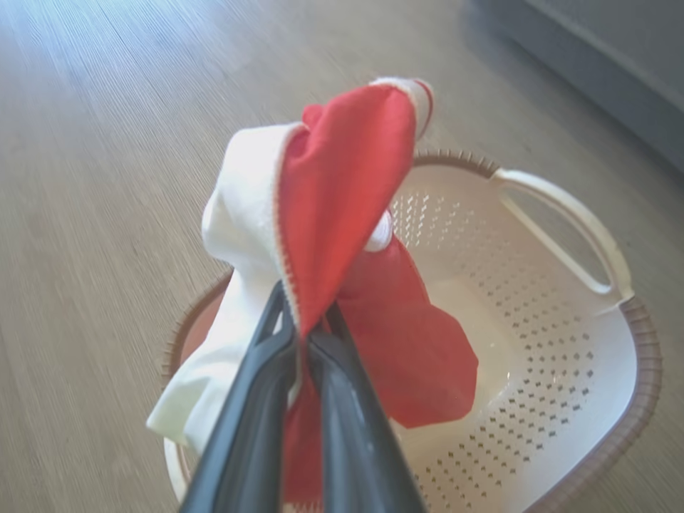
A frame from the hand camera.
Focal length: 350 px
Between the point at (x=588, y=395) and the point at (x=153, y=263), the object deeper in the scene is the point at (x=153, y=263).
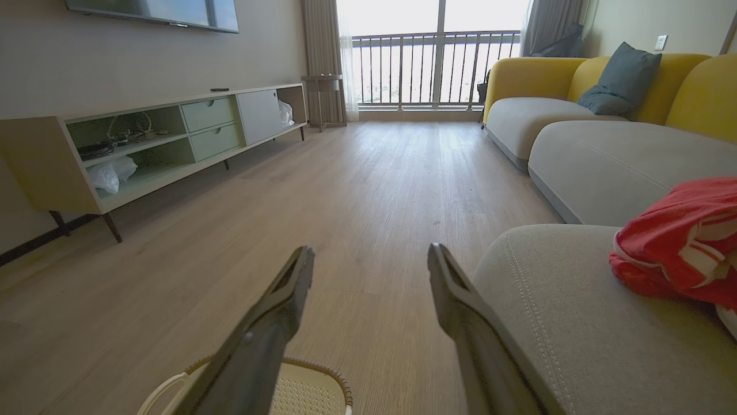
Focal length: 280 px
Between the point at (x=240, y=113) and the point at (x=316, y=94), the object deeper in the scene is the point at (x=316, y=94).
